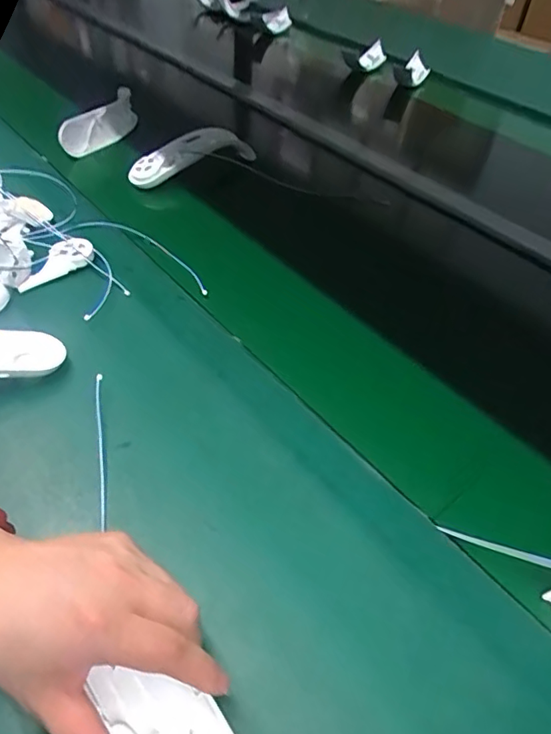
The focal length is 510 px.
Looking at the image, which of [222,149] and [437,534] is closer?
[437,534]

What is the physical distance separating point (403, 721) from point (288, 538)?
0.134 m

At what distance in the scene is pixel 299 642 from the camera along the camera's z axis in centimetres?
34.2

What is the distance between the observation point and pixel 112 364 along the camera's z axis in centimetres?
49.2

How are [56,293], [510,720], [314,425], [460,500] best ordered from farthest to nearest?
[56,293] > [460,500] > [314,425] > [510,720]

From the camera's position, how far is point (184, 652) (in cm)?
26.5

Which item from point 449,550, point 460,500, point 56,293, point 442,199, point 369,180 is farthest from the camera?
point 369,180

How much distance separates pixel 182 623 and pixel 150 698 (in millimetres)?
50

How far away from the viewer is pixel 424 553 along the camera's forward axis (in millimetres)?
375

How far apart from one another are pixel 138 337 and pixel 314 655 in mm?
333

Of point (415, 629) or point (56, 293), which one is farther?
point (56, 293)

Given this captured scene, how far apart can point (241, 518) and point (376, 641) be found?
128mm

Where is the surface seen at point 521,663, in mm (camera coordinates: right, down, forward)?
(163, 197, 336)

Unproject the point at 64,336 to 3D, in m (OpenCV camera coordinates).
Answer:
(-0.213, -0.031, 0.512)

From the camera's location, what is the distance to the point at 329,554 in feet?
1.243

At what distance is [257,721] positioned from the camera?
0.311 metres

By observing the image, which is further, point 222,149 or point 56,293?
point 222,149

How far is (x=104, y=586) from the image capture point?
0.886ft

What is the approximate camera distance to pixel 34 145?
0.827m

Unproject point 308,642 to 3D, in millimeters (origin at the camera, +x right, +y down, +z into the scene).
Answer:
(22, 186, 342)

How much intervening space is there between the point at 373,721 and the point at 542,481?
9.57 inches

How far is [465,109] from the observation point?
45.45 inches

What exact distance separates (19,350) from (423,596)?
0.402 m
